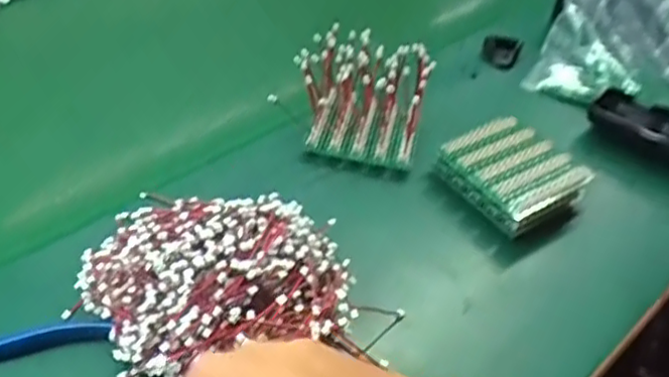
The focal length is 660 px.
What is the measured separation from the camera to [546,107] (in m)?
0.680

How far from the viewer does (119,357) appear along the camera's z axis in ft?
1.195

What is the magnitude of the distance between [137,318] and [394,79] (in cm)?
26.8

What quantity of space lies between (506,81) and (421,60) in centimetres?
17.4

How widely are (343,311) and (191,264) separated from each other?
0.292 feet

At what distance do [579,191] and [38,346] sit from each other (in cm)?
37.8

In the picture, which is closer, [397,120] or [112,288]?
[112,288]

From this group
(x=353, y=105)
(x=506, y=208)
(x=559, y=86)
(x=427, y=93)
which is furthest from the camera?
(x=427, y=93)

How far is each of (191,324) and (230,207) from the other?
3.19 inches

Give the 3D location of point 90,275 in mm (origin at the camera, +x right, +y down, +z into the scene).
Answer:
(-143, 51, 385)

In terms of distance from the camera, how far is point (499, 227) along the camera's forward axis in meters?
0.469

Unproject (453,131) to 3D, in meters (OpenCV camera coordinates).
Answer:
(0.156, -0.074, 0.856)

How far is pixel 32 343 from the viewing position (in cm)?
37.4

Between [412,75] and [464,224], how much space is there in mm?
127

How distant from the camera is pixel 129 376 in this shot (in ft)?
1.179

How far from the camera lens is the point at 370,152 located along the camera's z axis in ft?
1.704

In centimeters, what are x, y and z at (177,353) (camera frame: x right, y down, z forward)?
(-8.4, 8.8, 35.1)

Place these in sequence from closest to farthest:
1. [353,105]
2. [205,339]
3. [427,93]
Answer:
[205,339] → [353,105] → [427,93]

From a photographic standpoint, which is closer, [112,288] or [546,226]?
[112,288]

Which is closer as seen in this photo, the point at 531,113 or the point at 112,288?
the point at 112,288

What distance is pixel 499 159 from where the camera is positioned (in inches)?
19.39

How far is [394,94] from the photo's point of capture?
0.519 meters

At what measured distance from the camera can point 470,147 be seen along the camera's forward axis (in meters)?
0.499
